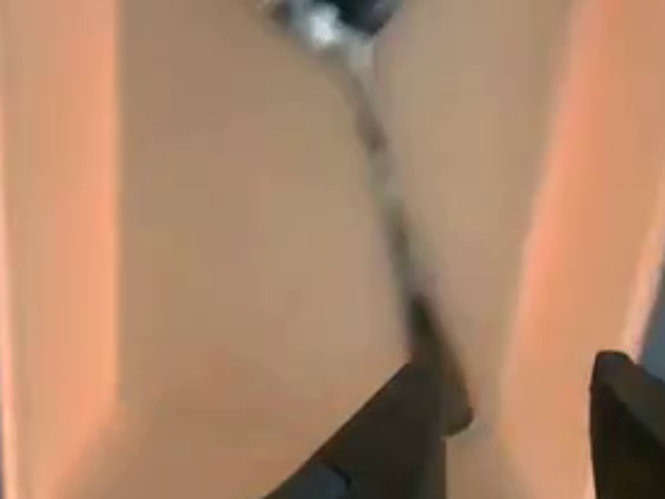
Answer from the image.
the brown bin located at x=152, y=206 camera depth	203 millimetres
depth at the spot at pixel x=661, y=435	76 millimetres
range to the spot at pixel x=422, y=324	214 millimetres
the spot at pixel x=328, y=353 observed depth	217 millimetres
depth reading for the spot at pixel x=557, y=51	192 millimetres
